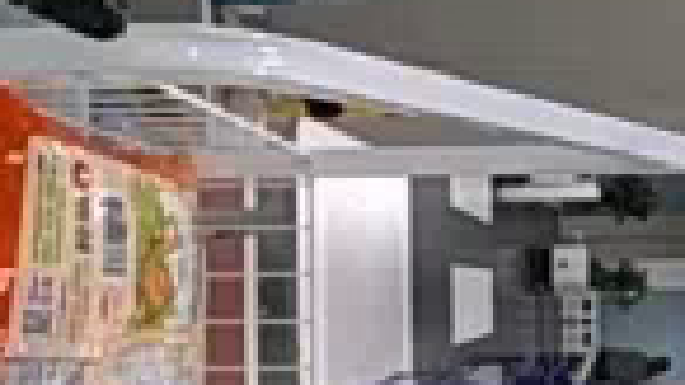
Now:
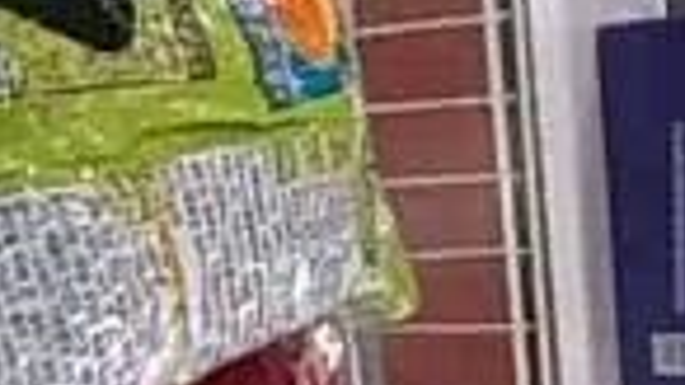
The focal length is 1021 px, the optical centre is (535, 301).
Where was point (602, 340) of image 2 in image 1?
out of view
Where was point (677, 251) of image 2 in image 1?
out of view
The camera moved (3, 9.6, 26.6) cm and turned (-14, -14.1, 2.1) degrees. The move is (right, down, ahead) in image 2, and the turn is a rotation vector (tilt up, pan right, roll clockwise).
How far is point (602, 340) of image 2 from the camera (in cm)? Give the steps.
In image 1: out of view, so can't triangulate
Depth ≈ 121.8 cm
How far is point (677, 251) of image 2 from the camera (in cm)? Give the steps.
In image 1: out of view, so can't triangulate
Depth ≈ 121.1 cm
